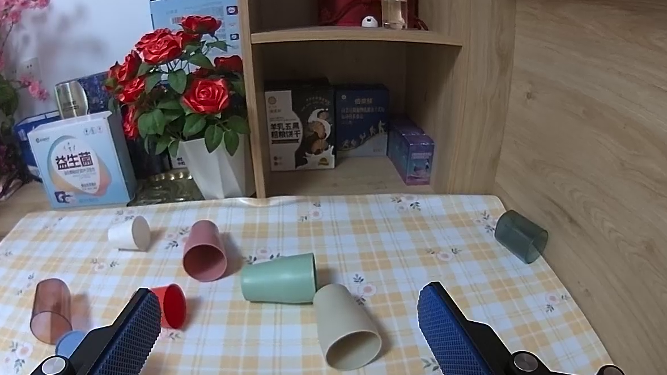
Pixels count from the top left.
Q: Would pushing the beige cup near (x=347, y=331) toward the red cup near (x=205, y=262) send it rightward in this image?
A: No
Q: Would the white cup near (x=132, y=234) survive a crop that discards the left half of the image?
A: No
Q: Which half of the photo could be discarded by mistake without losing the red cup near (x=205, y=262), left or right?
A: Right
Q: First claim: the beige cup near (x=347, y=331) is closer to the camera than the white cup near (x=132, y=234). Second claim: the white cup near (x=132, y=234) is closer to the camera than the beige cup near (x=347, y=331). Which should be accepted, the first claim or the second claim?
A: The first claim
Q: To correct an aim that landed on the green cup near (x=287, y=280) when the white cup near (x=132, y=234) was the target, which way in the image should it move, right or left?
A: Left
